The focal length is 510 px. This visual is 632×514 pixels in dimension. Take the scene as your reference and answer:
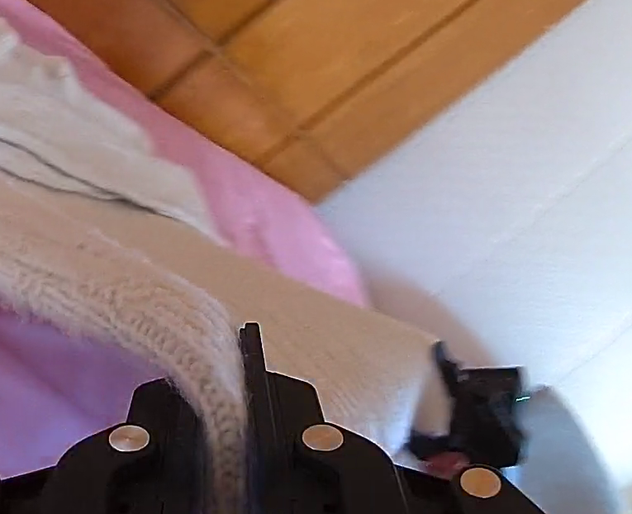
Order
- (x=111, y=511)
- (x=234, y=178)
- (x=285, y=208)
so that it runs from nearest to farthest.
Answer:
(x=111, y=511) < (x=234, y=178) < (x=285, y=208)

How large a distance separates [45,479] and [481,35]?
1329mm

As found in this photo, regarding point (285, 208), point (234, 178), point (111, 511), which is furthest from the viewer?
point (285, 208)

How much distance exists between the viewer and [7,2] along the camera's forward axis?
49.3 centimetres

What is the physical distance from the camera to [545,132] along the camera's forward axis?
1272 millimetres

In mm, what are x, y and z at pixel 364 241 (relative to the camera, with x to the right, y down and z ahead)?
(143, -43, 1487)

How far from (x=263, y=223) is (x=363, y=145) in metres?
0.553

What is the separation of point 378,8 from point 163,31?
44.5 cm

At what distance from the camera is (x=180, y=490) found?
7.1cm

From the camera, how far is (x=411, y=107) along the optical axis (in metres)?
1.311

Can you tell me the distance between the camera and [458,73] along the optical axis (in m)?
1.276

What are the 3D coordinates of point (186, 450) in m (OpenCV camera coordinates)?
(-0.021, 0.033, 0.080)

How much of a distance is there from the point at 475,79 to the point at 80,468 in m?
1.467

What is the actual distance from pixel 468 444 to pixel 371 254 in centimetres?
105.2

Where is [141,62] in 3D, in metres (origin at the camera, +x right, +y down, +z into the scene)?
(-0.284, -0.325, 0.768)

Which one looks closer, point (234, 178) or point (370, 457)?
point (370, 457)

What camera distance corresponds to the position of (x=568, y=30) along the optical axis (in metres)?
1.240

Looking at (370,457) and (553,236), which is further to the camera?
(553,236)

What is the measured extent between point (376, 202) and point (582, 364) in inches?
29.53

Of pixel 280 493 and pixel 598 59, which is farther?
pixel 598 59

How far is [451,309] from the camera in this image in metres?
1.362

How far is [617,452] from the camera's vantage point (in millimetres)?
1133

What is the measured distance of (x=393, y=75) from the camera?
115.8 cm
